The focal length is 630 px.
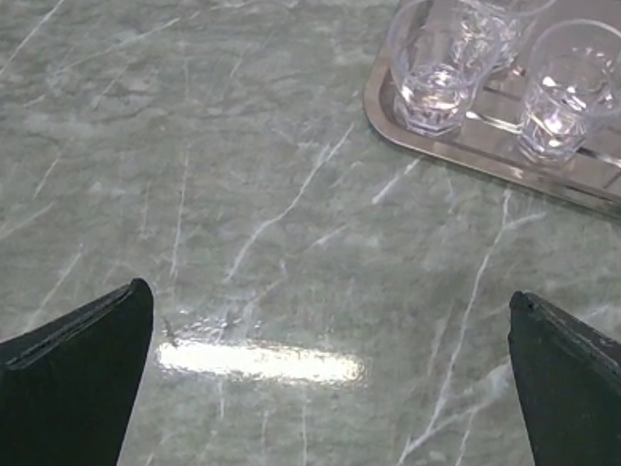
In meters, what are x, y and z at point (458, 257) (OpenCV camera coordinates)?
(0.092, 0.015, 0.380)

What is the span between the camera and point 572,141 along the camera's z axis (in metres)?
0.395

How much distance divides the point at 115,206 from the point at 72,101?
0.087m

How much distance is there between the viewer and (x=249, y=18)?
0.448m

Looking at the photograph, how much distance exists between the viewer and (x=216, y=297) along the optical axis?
38.3cm

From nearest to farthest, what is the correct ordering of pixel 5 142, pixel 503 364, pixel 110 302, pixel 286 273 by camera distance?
pixel 110 302 < pixel 503 364 < pixel 286 273 < pixel 5 142

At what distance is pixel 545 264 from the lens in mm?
375

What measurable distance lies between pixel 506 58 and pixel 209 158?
0.213m

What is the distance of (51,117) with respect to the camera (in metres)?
0.431

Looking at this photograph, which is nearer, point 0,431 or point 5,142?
point 0,431

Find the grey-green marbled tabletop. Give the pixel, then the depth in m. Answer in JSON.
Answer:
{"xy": [165, 161], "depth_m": 0.415}

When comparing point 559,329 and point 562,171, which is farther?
point 562,171

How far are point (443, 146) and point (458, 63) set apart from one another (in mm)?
59

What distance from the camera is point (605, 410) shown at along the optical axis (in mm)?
90

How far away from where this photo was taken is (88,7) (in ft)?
1.508

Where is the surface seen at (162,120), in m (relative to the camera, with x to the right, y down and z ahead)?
(-0.099, -0.075, 0.425)

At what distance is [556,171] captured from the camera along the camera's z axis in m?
0.393

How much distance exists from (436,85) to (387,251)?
0.116m
